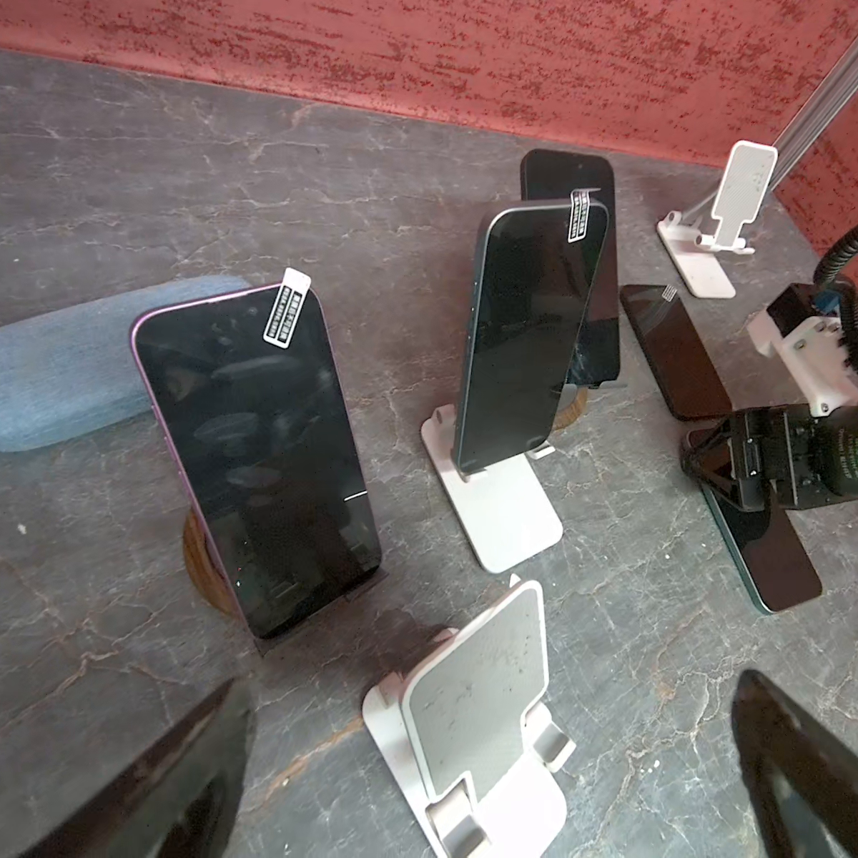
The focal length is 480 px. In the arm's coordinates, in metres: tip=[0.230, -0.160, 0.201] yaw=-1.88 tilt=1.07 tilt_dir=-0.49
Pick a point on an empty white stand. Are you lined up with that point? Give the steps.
Empty white stand: at (481, 713)
Where the gripper would land, going straight down: (408, 730)
Error right in the picture: about 0.031 m
Error up in the picture: about 0.007 m
Picture right, in the arm's axes = (cos(yaw), sin(yaw)) = (cos(-1.88), sin(-1.88)) = (-0.304, -0.953)
Picture up, in the arm's axes = (-sin(yaw), cos(yaw)) = (0.953, -0.304)
Move = error right * picture right + error up * picture up = 0.031 * (-0.304, -0.953) + 0.007 * (0.953, -0.304) = (-0.003, -0.032) m
New position = tip + move = (0.230, -0.160) + (-0.003, -0.032) = (0.227, -0.192) m
Length of the move = sqrt((-0.003)^2 + (-0.032)^2) = 0.032 m
Lined up (within 0.02 m)? 0.032 >= 0.02, so no
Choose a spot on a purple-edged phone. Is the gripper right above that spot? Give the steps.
Purple-edged phone: at (257, 460)
Where the gripper would land, going straight down: (408, 730)
Error right in the picture: about -0.070 m
Error up in the picture: about 0.093 m
Picture right, in the arm's axes = (cos(yaw), sin(yaw)) = (cos(-1.88), sin(-1.88)) = (-0.304, -0.953)
Picture up, in the arm's axes = (-sin(yaw), cos(yaw)) = (0.953, -0.304)
Move = error right * picture right + error up * picture up = -0.070 * (-0.304, -0.953) + 0.093 * (0.953, -0.304) = (0.110, 0.038) m
New position = tip + move = (0.230, -0.160) + (0.110, 0.038) = (0.340, -0.122) m
Length of the move = sqrt(0.110^2 + 0.038^2) = 0.116 m
Lined up (within 0.02 m)? 0.116 >= 0.02, so no
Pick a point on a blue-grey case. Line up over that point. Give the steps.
Blue-grey case: at (34, 372)
Where the gripper would land, going straight down: (408, 730)
Error right in the picture: about -0.194 m
Error up in the picture: about 0.152 m
Picture right, in the arm's axes = (cos(yaw), sin(yaw)) = (cos(-1.88), sin(-1.88)) = (-0.304, -0.953)
Picture up, in the arm's axes = (-sin(yaw), cos(yaw)) = (0.953, -0.304)
Move = error right * picture right + error up * picture up = -0.194 * (-0.304, -0.953) + 0.152 * (0.953, -0.304) = (0.204, 0.139) m
New position = tip + move = (0.230, -0.160) + (0.204, 0.139) = (0.434, -0.021) m
Length of the move = sqrt(0.204^2 + 0.139^2) = 0.247 m
Lined up before moving (within 0.02 m)? 0.247 >= 0.02, so no
